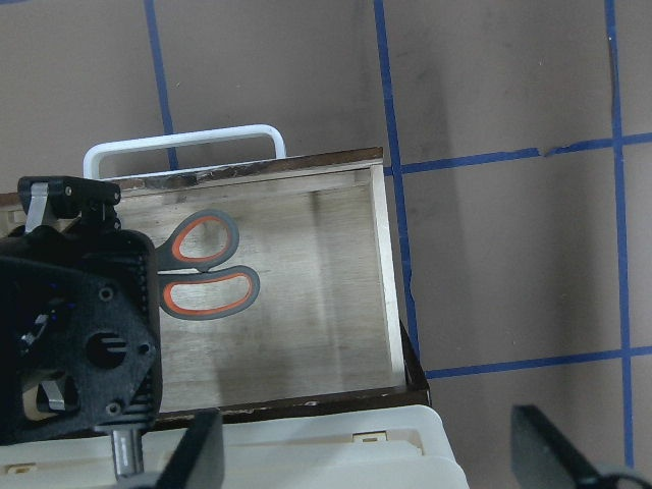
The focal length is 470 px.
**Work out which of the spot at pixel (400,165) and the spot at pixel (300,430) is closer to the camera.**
spot at pixel (300,430)

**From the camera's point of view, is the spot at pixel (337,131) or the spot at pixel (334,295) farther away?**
spot at pixel (337,131)

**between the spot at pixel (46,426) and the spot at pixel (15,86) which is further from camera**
spot at pixel (15,86)

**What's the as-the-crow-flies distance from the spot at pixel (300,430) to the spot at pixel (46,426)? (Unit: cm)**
17.1

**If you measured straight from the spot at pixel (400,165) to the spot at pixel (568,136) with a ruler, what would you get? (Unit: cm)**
18.3

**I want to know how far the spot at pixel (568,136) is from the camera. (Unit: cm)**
50.8

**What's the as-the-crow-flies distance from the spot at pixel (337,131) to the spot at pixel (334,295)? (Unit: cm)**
19.5

